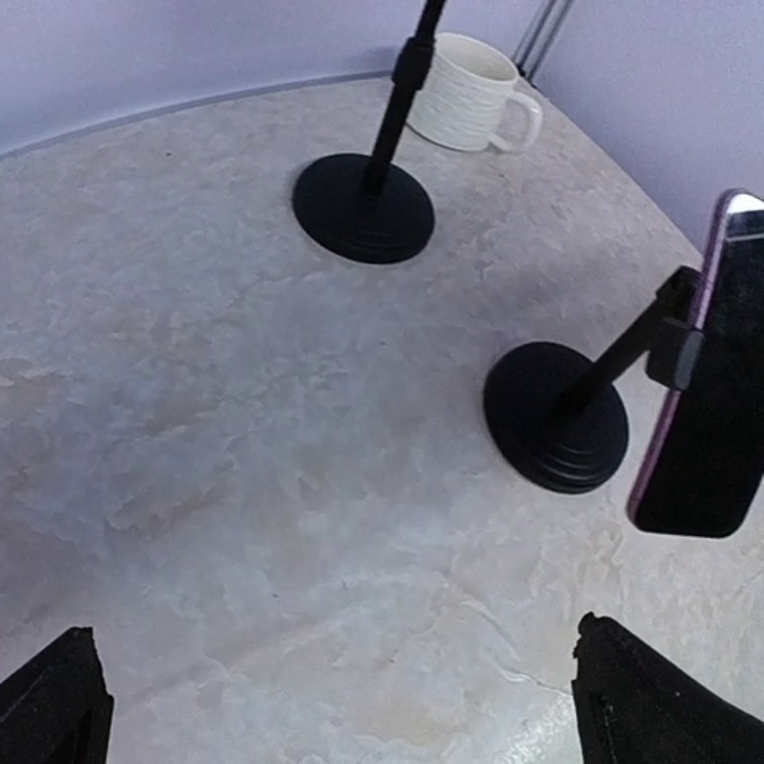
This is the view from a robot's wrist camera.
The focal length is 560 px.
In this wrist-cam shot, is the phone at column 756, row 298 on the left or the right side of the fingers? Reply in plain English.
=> Right!
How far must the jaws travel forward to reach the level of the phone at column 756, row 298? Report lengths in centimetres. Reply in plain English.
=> The phone at column 756, row 298 is 11 centimetres ahead.
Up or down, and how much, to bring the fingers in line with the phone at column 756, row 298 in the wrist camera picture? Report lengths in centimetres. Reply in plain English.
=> 4 centimetres up in the wrist view.
